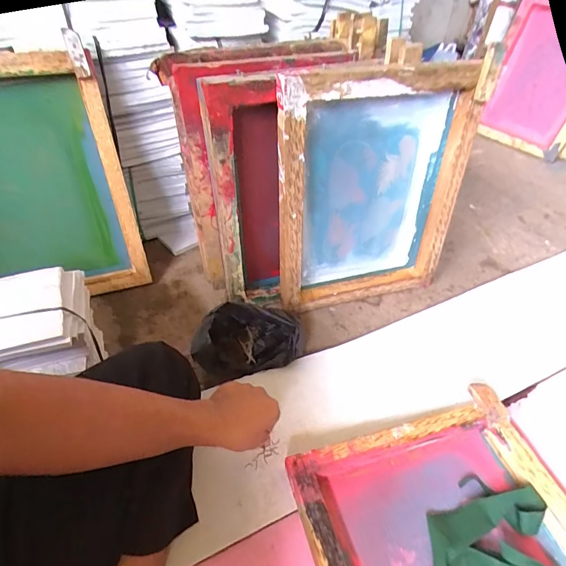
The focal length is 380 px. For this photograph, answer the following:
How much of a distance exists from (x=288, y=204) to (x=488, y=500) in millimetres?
552

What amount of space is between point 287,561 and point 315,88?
2.152 feet

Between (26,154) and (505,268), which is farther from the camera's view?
(505,268)

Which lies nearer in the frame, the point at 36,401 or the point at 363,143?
the point at 36,401

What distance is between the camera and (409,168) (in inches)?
28.54

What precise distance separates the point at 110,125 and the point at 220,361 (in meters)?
0.519

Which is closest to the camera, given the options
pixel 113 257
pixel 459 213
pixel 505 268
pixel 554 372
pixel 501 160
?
pixel 554 372

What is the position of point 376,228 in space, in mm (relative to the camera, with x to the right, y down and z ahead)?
(194, -114, 798)

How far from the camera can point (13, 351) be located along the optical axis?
492 millimetres

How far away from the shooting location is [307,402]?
2.252 ft

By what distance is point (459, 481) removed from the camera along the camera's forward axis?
0.589 metres

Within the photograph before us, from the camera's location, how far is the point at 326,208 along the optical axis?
2.411 ft

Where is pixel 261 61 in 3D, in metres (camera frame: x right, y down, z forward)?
(-0.034, -0.357, 0.617)

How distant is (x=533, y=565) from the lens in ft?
1.631

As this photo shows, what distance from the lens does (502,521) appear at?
1.790ft

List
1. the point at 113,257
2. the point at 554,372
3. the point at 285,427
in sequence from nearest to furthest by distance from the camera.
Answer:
the point at 285,427, the point at 554,372, the point at 113,257

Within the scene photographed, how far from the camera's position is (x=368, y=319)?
0.842 meters

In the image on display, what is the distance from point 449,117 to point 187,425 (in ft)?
2.143

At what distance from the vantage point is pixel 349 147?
65.9cm

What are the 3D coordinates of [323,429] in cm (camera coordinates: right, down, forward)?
(7.0, 25.0, 65.4)

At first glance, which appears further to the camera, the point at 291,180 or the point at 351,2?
the point at 351,2

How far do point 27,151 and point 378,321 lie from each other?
76.3cm

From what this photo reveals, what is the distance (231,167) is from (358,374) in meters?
0.442
